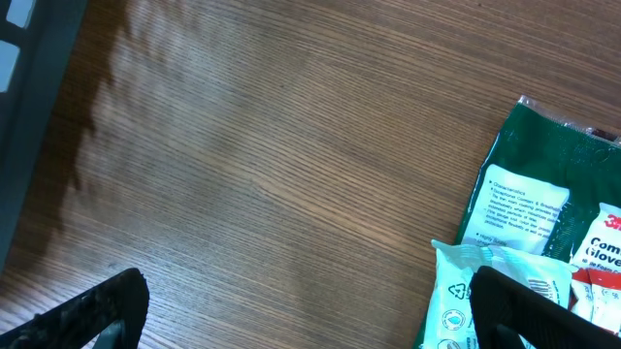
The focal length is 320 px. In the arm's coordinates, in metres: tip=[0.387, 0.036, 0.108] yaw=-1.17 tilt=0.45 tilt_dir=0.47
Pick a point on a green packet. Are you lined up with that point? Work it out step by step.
Green packet: at (544, 211)
Going straight down, the gripper lands at: (316, 224)
Offset right in the image ≈ 0.146 m
Offset up in the image ≈ 0.011 m
Image right, in the arm's axes = (cos(yaw), sin(yaw)) = (cos(-1.17), sin(-1.17)) = (0.390, -0.921)
Image up, in the arm's axes = (-sin(yaw), cos(yaw)) = (0.921, 0.390)
Move = offset right * image right + offset up * image up = 0.146 * (0.390, -0.921) + 0.011 * (0.921, 0.390) = (0.067, -0.130) m
Target = tip + move = (0.387, 0.036) + (0.067, -0.130) = (0.454, -0.094) m
Distance to move = sqrt(0.067^2 + (-0.130)^2) = 0.146 m
Lined up (within 0.02 m)? 0.146 >= 0.02, so no
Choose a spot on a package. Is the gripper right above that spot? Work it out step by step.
Package: at (539, 271)
Going straight down, the gripper lands at: (316, 224)
Offset right in the image ≈ 0.133 m
Offset up in the image ≈ -0.023 m
Image right, in the arm's axes = (cos(yaw), sin(yaw)) = (cos(-1.17), sin(-1.17)) = (0.390, -0.921)
Image up, in the arm's axes = (-sin(yaw), cos(yaw)) = (0.921, 0.390)
Move = offset right * image right + offset up * image up = 0.133 * (0.390, -0.921) + (-0.023) * (0.921, 0.390) = (0.031, -0.131) m
Target = tip + move = (0.387, 0.036) + (0.031, -0.131) = (0.418, -0.095) m
Distance to move = sqrt(0.031^2 + (-0.131)^2) = 0.135 m
Lined up (within 0.02 m)? 0.135 >= 0.02, so no
